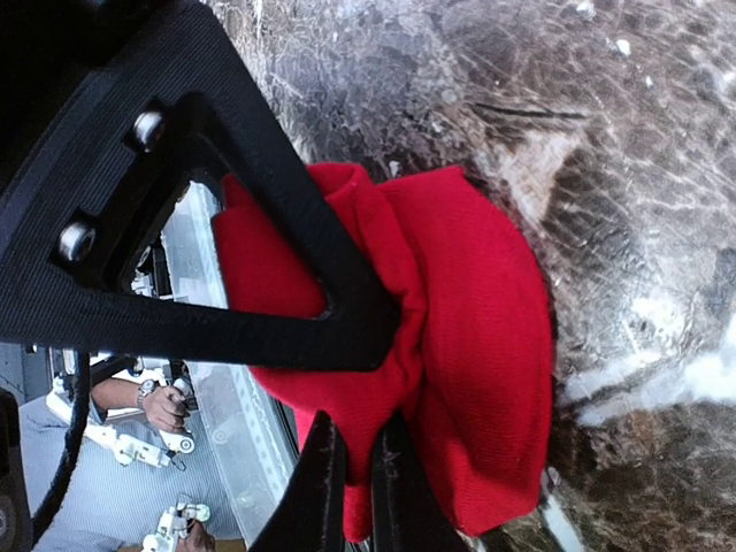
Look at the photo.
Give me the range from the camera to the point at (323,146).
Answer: Approx. 11.3 cm
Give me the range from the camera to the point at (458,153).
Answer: Approx. 6.9 cm
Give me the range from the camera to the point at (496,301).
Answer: Approx. 6.2 cm
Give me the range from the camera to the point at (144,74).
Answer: Approx. 4.3 cm
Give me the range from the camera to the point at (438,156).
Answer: Approx. 7.4 cm
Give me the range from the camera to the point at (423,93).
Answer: Approx. 7.4 cm
